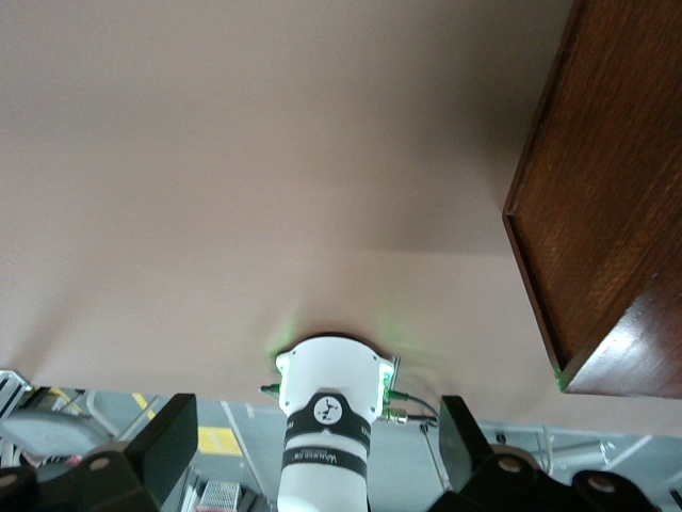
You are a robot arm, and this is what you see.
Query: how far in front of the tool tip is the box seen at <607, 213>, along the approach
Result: 100 mm
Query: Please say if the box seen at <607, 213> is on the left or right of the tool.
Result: right
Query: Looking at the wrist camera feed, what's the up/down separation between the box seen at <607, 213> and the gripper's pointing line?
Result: 83 mm up
